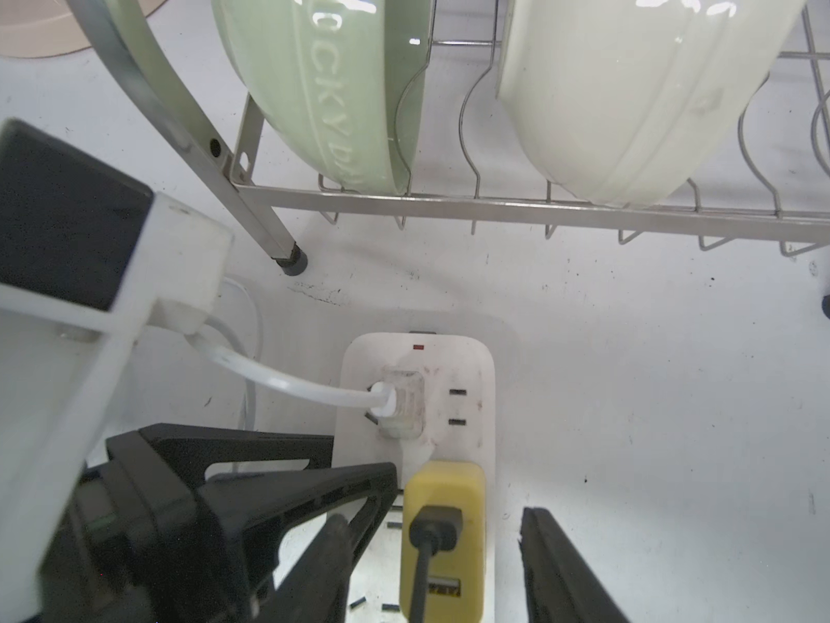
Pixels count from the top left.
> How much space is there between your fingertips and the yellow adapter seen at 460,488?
38 mm
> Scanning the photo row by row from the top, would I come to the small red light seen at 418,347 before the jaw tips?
yes
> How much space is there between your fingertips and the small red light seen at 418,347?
99 mm
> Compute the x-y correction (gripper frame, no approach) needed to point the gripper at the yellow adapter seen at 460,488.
18 mm to the right, then 21 mm down
